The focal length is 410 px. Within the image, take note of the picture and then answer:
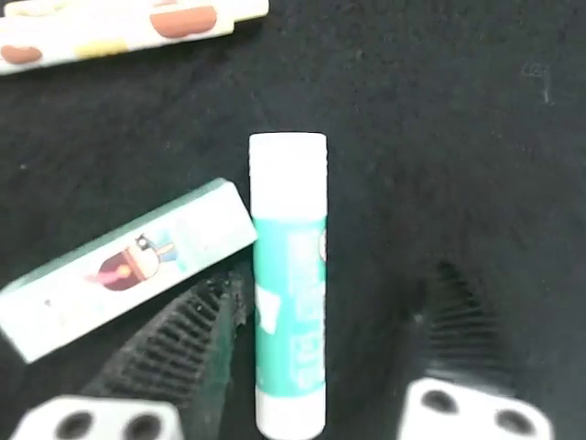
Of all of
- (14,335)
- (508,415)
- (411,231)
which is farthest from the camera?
(411,231)

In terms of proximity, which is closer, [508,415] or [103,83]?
[508,415]

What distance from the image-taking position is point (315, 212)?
0.12m

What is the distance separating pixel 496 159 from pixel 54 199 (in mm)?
151

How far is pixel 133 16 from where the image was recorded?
0.11 metres

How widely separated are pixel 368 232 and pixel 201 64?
0.255ft

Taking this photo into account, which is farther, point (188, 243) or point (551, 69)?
point (551, 69)

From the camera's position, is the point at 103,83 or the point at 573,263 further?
the point at 573,263

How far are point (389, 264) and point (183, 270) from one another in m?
0.07

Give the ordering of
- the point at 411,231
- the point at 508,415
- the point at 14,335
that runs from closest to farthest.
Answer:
the point at 508,415 → the point at 14,335 → the point at 411,231

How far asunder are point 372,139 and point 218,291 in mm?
72

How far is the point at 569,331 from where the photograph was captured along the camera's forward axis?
0.596ft

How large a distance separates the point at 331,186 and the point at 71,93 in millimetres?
83

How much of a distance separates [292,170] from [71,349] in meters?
0.09

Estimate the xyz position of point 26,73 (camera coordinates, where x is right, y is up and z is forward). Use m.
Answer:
(-0.071, 0.039, 0.114)

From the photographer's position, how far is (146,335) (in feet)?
0.32

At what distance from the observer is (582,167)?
171mm

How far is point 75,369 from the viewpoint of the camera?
5.02 inches

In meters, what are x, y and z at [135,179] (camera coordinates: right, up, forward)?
(-0.046, 0.011, 0.125)

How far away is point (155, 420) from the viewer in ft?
0.25

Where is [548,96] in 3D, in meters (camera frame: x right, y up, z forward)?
(0.101, 0.046, 0.162)

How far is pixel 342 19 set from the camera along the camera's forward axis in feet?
0.45

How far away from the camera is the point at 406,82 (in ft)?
0.47
